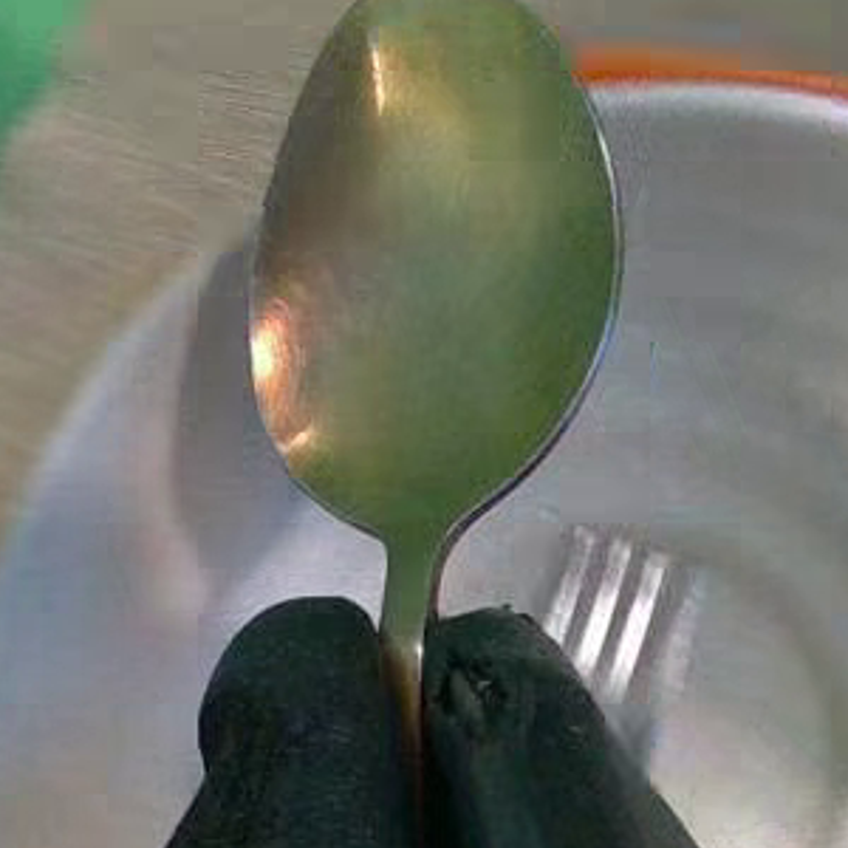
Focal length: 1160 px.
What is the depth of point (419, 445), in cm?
11.4
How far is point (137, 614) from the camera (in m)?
0.175
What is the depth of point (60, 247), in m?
0.282
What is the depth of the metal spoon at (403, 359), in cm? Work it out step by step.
Real size ≈ 3.5 cm
Endpoints: (252, 300), (563, 421)
Apparent size = √((563 − 252)² + (421 − 300)²) = 334 px
Depth = focal length × real size ÷ apparent size = 1160 × 3.5 ÷ 334 = 12.2 cm
